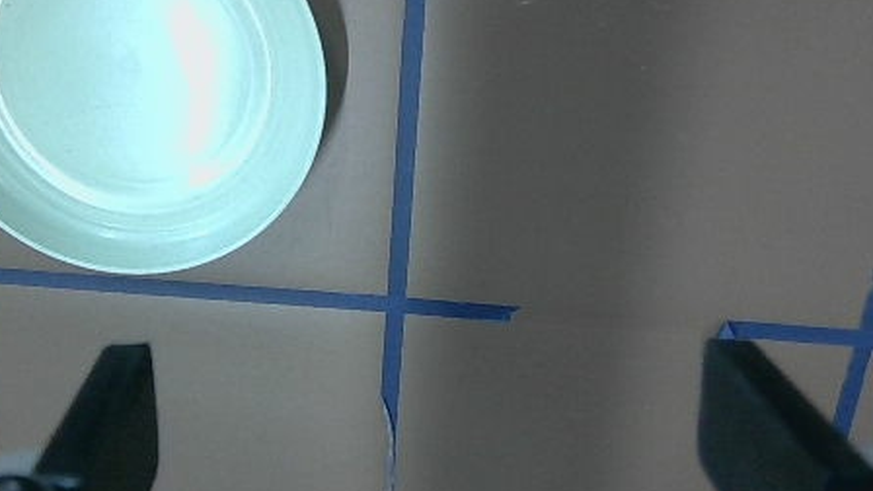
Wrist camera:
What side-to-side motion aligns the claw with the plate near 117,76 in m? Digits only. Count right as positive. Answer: -0.135
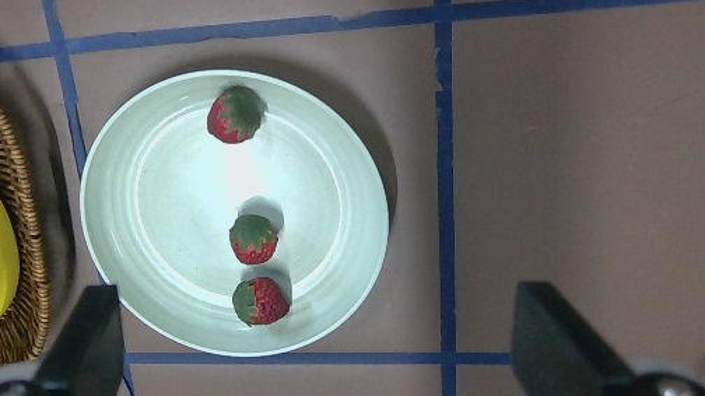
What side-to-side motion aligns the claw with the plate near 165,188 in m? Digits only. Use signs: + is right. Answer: -0.086
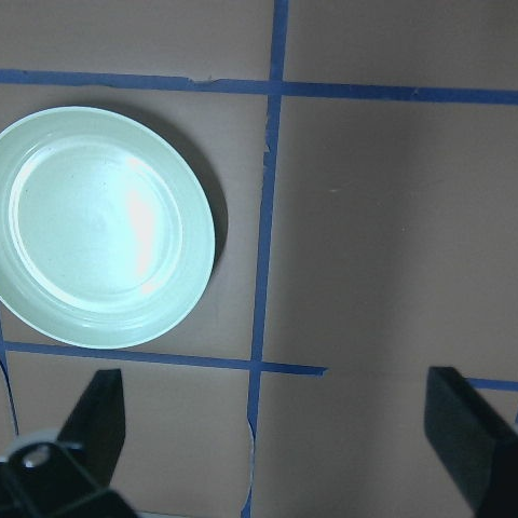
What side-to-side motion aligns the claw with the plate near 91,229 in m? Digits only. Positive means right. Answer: -0.137
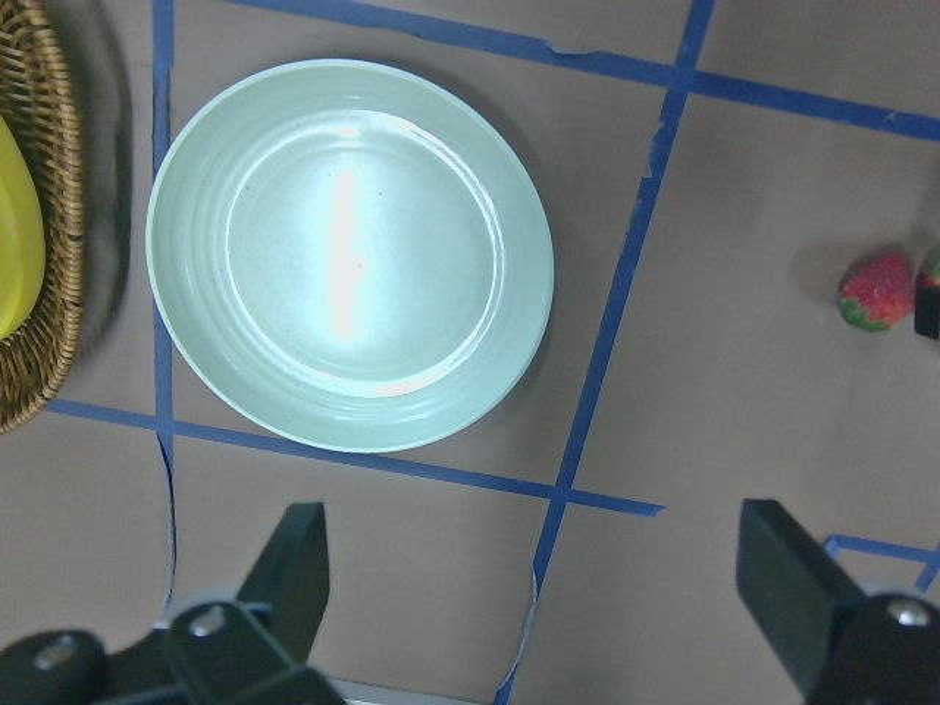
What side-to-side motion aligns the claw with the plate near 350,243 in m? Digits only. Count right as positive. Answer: -0.082
